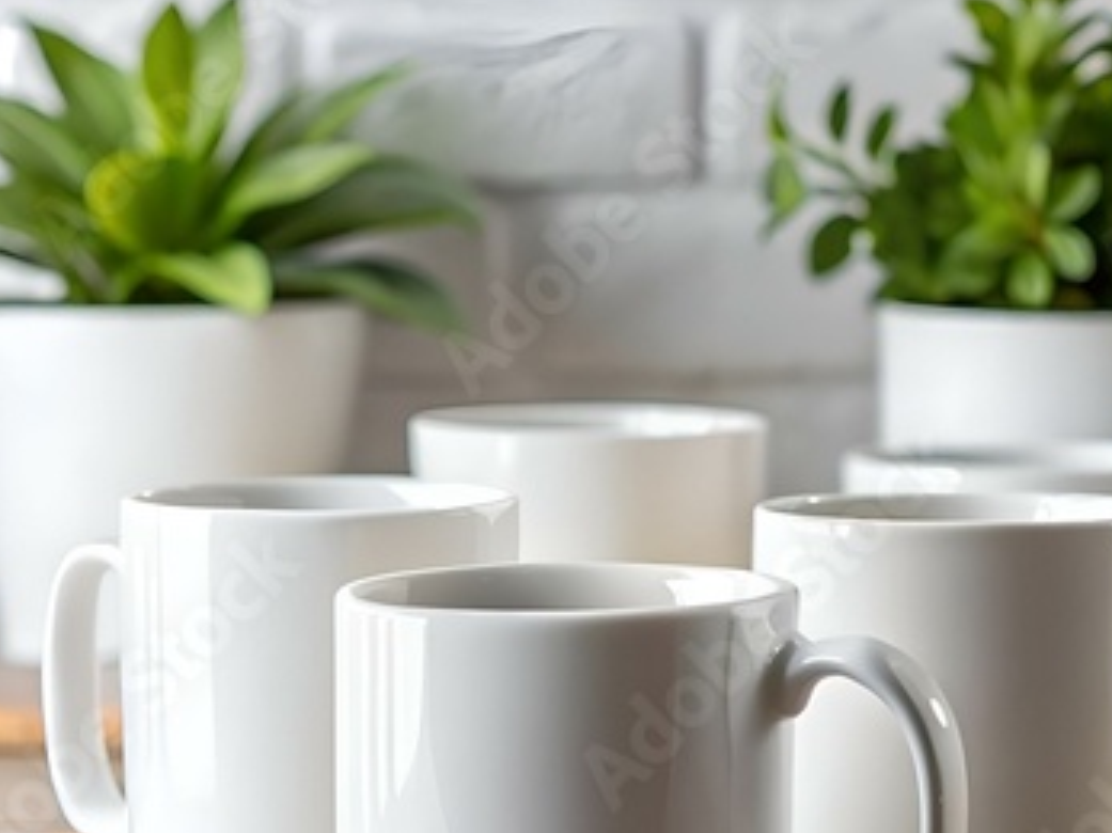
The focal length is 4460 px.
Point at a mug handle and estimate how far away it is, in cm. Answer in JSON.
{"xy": [934, 799], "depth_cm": 79.9}
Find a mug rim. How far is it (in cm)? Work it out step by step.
Location: (562, 610)
Edges: (338, 594), (793, 587)
Apparent span = √((793 − 338)² + (594 − 587)²) = 455 px
Real span ≈ 8.3 cm
Depth = focal length × real span / apparent span = 4460 × 8.3 / 455 = 81.4 cm
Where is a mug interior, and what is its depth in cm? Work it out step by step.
Location: (565, 587)
Edges: (347, 591), (783, 587)
Apparent span = √((783 − 347)² + (591 − 587)²) = 436 px
Real span ≈ 8.2 cm
Depth = focal length × real span / apparent span = 4460 × 8.2 / 436 = 83.9 cm
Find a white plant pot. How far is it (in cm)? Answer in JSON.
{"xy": [136, 424], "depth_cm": 131.2}
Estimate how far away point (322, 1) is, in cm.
146.8
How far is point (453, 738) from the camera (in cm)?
78.8
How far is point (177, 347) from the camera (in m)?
1.311
